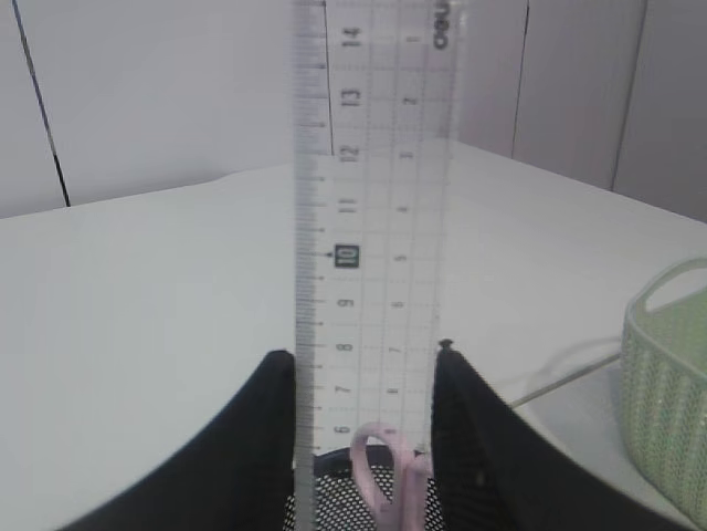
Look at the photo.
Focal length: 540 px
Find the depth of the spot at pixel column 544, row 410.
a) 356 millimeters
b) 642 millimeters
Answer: a
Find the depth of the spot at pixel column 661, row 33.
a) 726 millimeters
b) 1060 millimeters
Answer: b
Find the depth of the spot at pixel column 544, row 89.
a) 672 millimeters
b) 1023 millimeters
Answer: b
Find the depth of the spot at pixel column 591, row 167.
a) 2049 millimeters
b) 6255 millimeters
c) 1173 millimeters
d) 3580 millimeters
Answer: c
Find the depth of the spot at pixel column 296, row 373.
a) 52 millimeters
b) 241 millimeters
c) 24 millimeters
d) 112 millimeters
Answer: d
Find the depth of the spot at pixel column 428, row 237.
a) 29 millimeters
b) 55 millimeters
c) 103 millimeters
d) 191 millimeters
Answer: c
